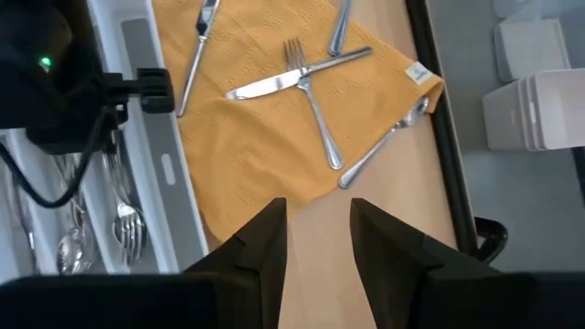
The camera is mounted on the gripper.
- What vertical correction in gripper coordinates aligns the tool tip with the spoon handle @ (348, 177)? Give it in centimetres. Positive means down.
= 11
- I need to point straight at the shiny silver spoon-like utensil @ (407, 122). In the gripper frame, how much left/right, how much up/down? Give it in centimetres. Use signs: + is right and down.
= [16, 4]
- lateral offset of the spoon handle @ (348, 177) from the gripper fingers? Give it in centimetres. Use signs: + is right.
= 7
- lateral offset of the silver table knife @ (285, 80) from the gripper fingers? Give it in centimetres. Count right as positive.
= -2
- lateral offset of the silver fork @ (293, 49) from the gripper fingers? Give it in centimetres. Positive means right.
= -1
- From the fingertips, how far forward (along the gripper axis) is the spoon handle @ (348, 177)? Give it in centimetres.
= 30
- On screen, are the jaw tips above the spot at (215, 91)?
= no
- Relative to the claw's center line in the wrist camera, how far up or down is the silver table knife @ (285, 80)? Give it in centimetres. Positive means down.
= -2
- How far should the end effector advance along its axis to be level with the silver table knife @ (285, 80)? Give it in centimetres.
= 34
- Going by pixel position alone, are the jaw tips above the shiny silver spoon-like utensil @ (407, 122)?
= no
